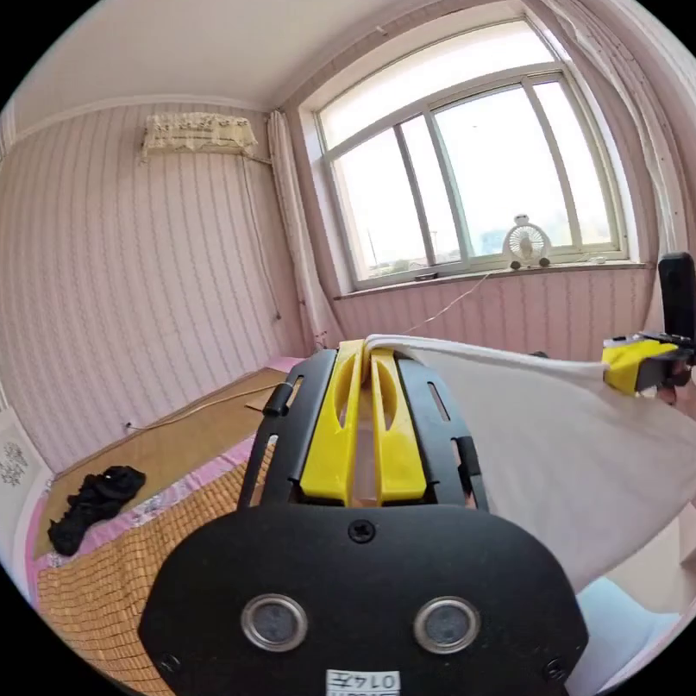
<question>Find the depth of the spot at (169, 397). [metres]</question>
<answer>1.81 m</answer>
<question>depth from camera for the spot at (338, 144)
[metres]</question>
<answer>1.91 m</answer>
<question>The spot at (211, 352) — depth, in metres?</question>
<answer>2.08 m</answer>
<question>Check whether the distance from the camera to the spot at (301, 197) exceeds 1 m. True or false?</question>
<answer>True</answer>
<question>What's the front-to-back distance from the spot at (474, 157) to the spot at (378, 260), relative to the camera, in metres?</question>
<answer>0.90 m</answer>
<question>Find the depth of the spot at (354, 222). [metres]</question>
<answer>2.19 m</answer>
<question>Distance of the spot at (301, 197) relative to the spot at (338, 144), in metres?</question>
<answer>0.68 m</answer>
